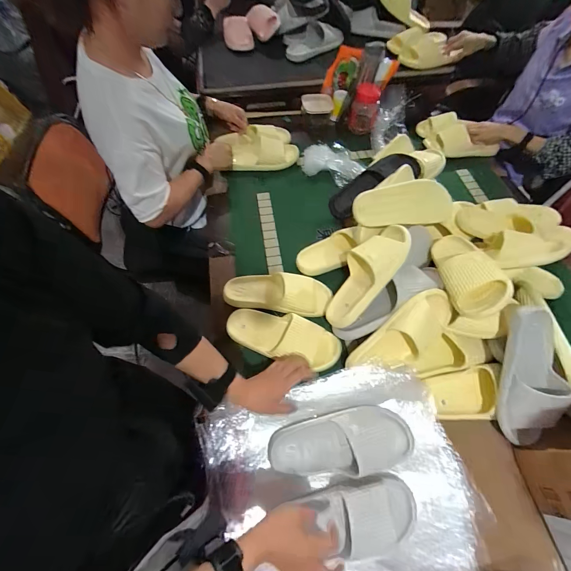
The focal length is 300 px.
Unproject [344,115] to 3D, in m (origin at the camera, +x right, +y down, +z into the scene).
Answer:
(0.202, -0.578, 1.012)

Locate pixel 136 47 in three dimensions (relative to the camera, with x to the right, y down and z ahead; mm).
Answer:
(-338, -541, 675)

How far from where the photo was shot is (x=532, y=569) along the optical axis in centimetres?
50.3

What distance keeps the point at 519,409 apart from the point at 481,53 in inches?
47.69

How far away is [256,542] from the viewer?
387 mm

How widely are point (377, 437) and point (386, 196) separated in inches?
19.91

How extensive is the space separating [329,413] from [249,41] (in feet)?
4.130

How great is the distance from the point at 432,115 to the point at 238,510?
49.83 inches

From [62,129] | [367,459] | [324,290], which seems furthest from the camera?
[62,129]

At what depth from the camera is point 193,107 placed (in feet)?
2.774

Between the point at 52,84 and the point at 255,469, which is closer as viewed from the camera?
the point at 255,469

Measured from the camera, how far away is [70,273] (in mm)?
654

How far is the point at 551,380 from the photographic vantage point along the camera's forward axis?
0.556 meters

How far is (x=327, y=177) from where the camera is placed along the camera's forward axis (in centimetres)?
93.1

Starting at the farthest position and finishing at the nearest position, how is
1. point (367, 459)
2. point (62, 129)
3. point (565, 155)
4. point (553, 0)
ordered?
point (553, 0), point (62, 129), point (565, 155), point (367, 459)

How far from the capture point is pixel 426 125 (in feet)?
3.352

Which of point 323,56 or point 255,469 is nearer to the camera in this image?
point 255,469

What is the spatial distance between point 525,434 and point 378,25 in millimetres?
1371

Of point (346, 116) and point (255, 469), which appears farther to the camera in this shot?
point (346, 116)

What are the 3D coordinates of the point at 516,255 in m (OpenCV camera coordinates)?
(0.476, -0.062, 0.612)

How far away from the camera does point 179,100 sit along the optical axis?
2.635 ft

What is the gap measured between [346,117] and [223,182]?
48.7 cm

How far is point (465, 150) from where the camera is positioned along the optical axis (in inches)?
37.94
